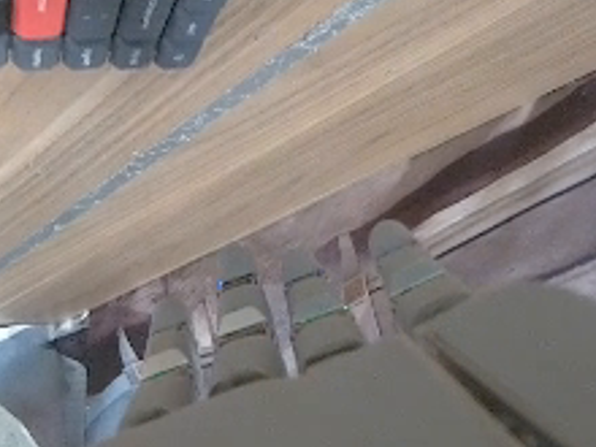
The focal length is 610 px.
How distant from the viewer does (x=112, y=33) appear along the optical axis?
0.713 ft

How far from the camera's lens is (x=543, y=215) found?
0.472 metres

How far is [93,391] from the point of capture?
798mm

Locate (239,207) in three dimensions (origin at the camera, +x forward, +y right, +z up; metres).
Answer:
(0.551, -0.057, 0.013)

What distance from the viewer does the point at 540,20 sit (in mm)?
376

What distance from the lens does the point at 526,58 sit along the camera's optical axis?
0.422 m

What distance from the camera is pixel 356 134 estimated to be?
462mm

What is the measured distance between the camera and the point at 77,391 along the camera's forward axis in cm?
82.3

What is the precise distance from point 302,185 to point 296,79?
20.0 cm

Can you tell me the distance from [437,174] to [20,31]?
40.0 cm

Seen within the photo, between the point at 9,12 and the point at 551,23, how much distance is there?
309 mm

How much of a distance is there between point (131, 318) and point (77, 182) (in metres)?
0.410

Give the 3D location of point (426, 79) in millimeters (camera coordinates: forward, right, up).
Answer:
(407, 77, 83)

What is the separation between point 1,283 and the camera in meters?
0.569

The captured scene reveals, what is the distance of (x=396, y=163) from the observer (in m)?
0.562

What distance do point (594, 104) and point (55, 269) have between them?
0.481 meters

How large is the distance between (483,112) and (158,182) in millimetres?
256

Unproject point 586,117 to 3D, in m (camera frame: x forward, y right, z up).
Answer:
(0.479, 0.201, 0.069)
